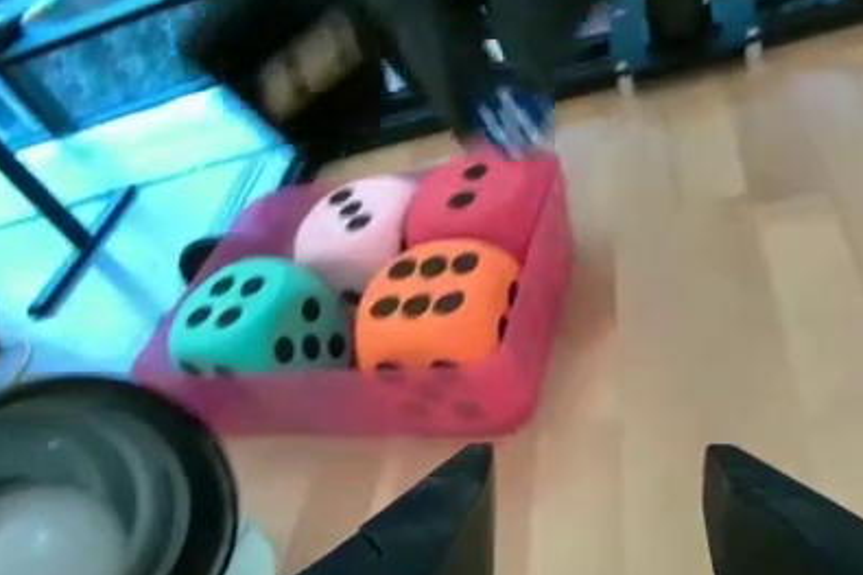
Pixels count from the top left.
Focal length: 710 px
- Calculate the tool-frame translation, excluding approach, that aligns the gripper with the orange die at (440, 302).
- Move the gripper 56 millimetres left and 47 millimetres down.
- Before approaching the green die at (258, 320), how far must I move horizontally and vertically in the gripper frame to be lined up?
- The sideways and vertical offset from the gripper's axis to the green die at (258, 320) is 168 millimetres left and 68 millimetres down.
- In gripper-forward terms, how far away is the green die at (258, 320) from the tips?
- 298 millimetres in the pointing direction.
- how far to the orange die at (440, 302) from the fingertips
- That's about 271 millimetres.
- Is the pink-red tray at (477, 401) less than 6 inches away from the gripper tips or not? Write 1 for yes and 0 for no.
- 0
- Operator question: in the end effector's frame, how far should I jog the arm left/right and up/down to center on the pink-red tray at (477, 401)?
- Go 38 millimetres left and 100 millimetres down.
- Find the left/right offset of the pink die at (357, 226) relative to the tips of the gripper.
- 119 millimetres left or so.
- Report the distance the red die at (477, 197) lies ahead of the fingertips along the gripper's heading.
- Around 337 millimetres forward.
